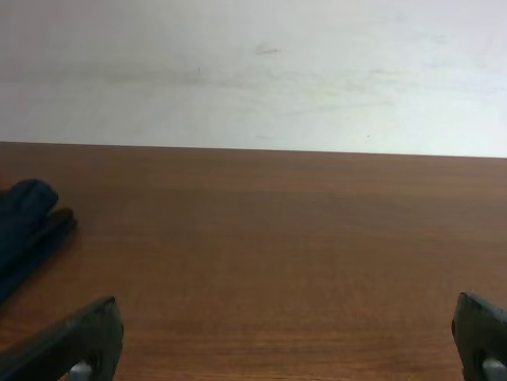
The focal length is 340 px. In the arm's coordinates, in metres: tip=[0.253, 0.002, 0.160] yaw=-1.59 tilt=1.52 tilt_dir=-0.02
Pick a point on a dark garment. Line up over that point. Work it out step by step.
Dark garment: at (8, 233)
Where the gripper would land: below the picture
Offset right in the picture ≈ -0.275 m
Offset up in the picture ≈ 0.205 m
Picture right, in the arm's axes = (cos(yaw), sin(yaw)) = (cos(-1.59), sin(-1.59)) = (-0.019, -1.000)
Picture up, in the arm's axes = (-sin(yaw), cos(yaw)) = (1.000, -0.019)
Move = offset right × picture right + offset up × picture up = -0.275 × (-0.019, -1.000) + 0.205 × (1.000, -0.019) = (0.210, 0.271) m
Target = tip + move = (0.253, 0.002) + (0.210, 0.271) = (0.463, 0.273) m
Distance to move = √(0.210² + 0.271²) = 0.343 m
Lined up before moving (within 0.02 m)? 0.343 ≥ 0.02, so no
